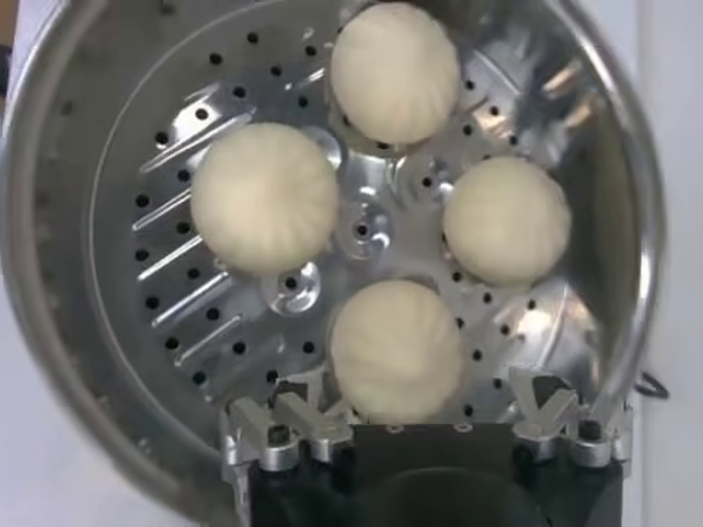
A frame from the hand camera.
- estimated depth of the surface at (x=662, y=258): 23.0 cm
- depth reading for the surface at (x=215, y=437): 24.5 cm
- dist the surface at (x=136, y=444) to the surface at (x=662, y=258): 25.5 cm
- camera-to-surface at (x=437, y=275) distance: 27.5 cm
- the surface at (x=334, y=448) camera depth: 14.9 cm
